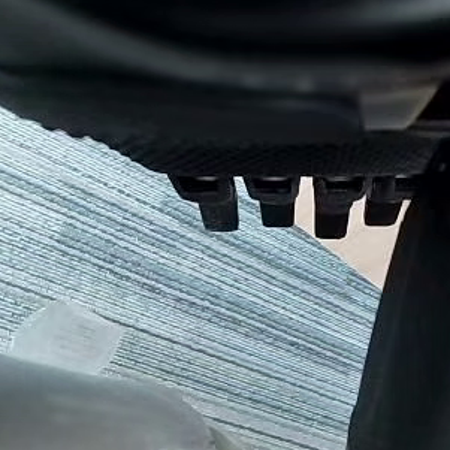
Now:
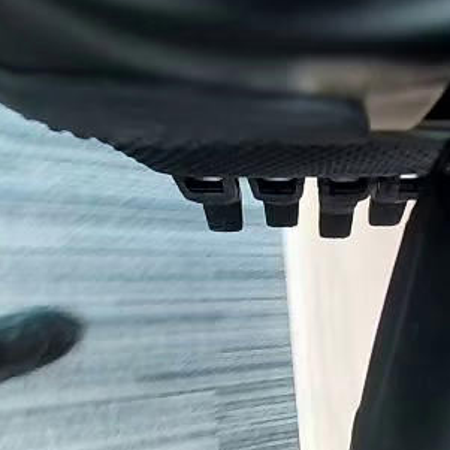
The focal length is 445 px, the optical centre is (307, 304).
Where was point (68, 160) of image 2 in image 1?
[226, 254]
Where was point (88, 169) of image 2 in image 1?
[242, 269]
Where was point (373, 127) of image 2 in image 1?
on the gripper
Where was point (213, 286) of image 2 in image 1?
[317, 432]
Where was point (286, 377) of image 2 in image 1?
out of view
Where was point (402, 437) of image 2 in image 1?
on the gripper
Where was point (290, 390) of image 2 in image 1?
out of view
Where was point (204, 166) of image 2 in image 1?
on the gripper
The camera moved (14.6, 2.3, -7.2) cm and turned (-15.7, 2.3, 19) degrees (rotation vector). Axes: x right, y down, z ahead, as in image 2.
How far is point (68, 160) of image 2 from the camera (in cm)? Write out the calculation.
In image 1: (226, 254)
Lens distortion: small
Corrected for the turn = (226, 254) rotated by (15.7, -2.3, -19) degrees = (168, 160)
Parallax in x = 168 - 68 = 100 px
Pixels from centre = 168 - 307 = -139 px
Depth = (focal length × move right - pixels from centre × move ahead) / parallax = (445 × 14.6 - (-139) × (-7.2)) / 100 = (6497 - 1000.8) / 100 = 5496.2 / 100 = 55.0 cm
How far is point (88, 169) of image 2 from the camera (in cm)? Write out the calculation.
In image 1: (242, 269)
Lens distortion: small
Corrected for the turn = (242, 269) rotated by (15.7, -2.3, -19) degrees = (190, 170)
Parallax in x = 190 - 88 = 102 px
Pixels from centre = 190 - 307 = -117 px
Depth = (focal length × move right - pixels from centre × move ahead) / parallax = (445 × 14.6 - (-117) × (-7.2)) / 102 = (6497 - 842.4) / 102 = 5654.6 / 102 = 55.4 cm
